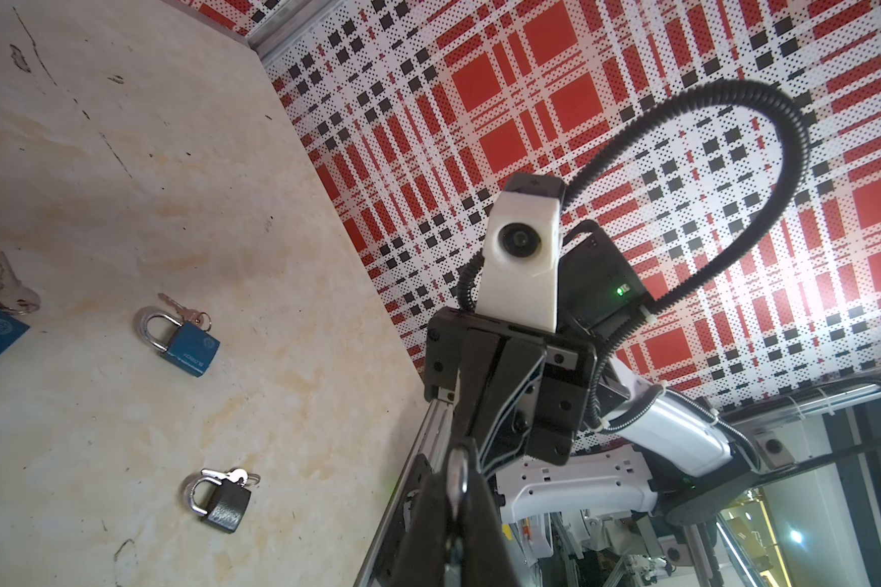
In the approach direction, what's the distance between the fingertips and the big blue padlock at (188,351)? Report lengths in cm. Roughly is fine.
Roughly 19 centimetres.

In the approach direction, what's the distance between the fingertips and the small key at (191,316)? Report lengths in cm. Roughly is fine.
Roughly 23 centimetres.

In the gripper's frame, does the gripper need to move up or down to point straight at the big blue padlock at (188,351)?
You'd move down.

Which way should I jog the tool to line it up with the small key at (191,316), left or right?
Left!

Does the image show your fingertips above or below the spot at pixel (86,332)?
In the image, the fingertips are below the spot at pixel (86,332).

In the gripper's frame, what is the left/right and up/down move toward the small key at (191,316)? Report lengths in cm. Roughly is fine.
Go 25 centimetres to the left and 7 centimetres down.

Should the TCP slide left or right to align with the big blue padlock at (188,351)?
Left, no doubt.

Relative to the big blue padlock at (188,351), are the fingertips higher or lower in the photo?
In the photo, the fingertips appear lower than the big blue padlock at (188,351).

